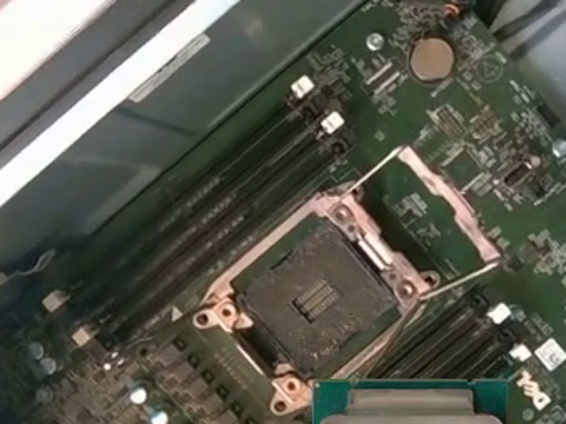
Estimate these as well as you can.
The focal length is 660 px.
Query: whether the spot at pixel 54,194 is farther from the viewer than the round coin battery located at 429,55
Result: no
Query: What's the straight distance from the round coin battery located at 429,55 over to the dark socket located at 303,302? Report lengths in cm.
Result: It's about 13.0 cm.
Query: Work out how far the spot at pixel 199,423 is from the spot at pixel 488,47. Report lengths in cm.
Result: Straight line: 22.7 cm.
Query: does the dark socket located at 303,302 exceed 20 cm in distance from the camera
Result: yes
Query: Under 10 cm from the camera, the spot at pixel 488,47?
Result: no
